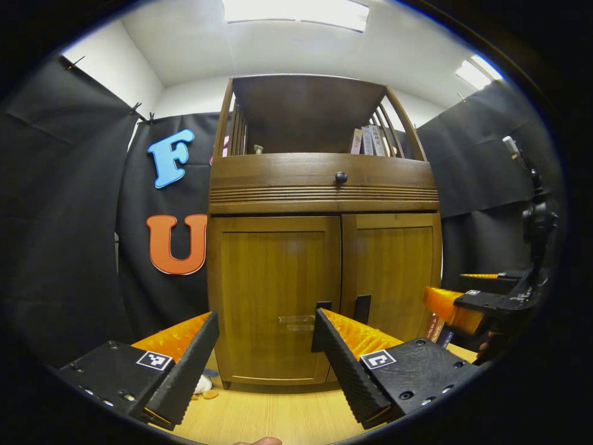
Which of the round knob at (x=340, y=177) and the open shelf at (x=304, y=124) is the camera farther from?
open shelf
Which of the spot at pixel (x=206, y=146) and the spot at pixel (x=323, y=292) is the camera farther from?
spot at pixel (x=206, y=146)
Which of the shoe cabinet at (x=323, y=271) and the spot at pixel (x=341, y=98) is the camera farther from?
spot at pixel (x=341, y=98)
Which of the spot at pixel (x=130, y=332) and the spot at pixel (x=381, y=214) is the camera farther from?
spot at pixel (x=130, y=332)
